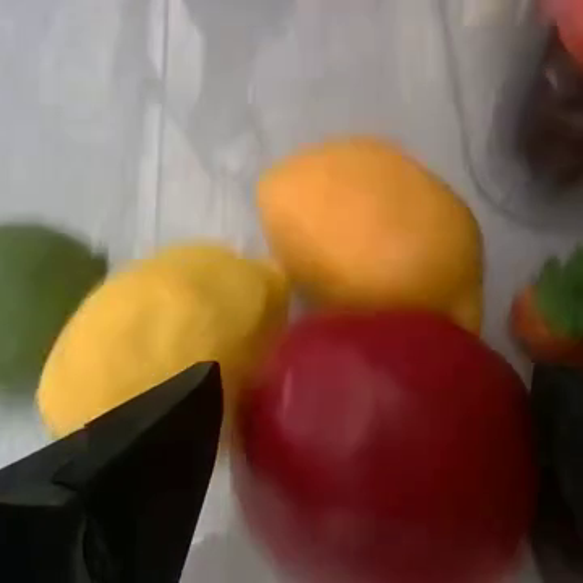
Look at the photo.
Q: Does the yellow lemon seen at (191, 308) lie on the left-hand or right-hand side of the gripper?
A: left
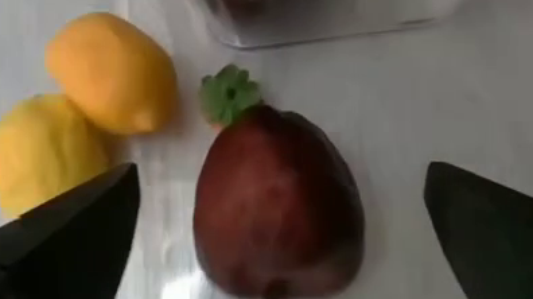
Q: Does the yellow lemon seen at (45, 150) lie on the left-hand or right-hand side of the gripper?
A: left
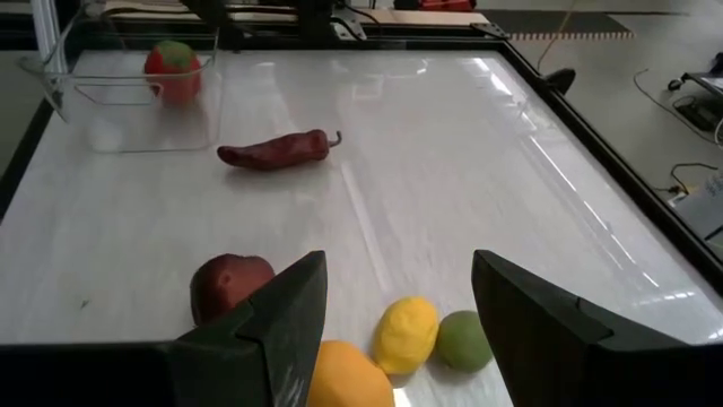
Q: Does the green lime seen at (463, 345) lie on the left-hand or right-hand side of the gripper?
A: right
